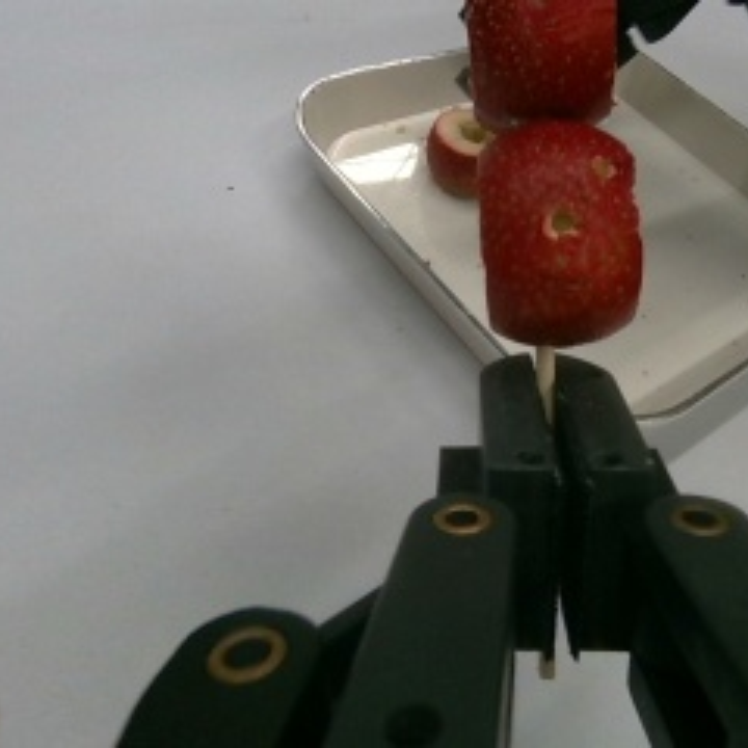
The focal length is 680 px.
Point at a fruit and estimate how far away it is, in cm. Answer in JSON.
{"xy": [559, 216], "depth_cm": 8.2}
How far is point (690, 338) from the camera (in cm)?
19.6
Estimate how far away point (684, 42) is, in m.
0.328
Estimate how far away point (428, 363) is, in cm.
17.5
